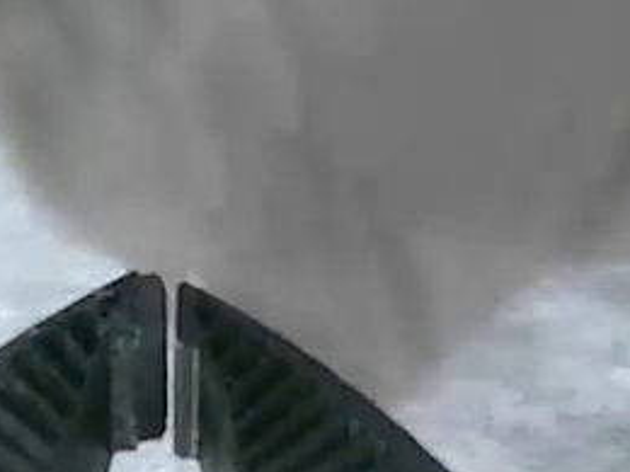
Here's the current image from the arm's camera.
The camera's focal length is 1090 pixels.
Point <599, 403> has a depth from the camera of 0.21 meters.
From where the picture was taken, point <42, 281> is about 0.20 meters away.
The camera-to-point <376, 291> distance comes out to 0.20 meters.
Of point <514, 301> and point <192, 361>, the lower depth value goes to point <192, 361>.
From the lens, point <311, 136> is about 0.17 meters away.
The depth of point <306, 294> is 0.20 meters.
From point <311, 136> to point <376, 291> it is 0.04 meters.
